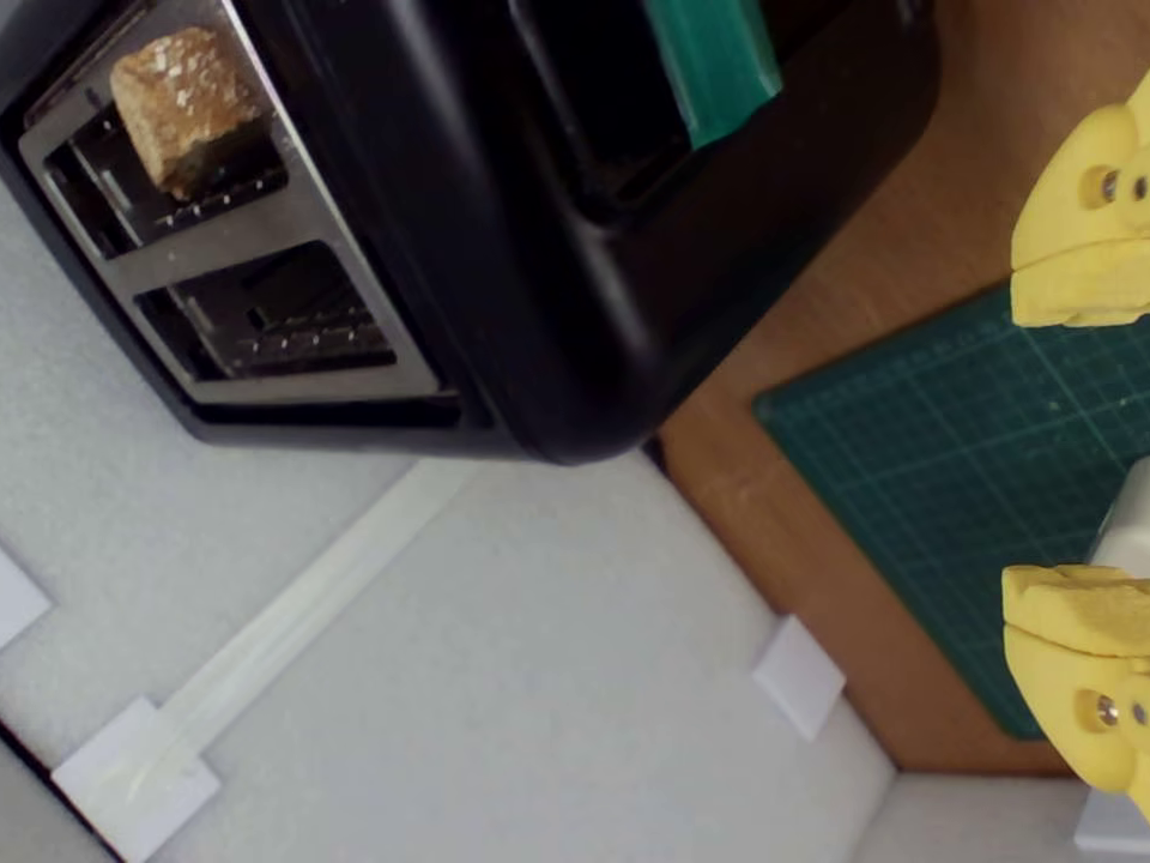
Query: which one closer to camera, the white block at (x=802, y=681) or the toaster?
A. the toaster B. the white block
Result: A.
Query: Does the white block at (x=802, y=681) have a width larger than 4 cm?
A. Yes B. No
Result: A.
Query: Estimate how far the white block at (x=802, y=681) lies from the toaster at (x=471, y=261) in the physical scene.
A. 27.0 cm B. 5.7 cm C. 12.4 cm D. 58.7 cm
Result: D.
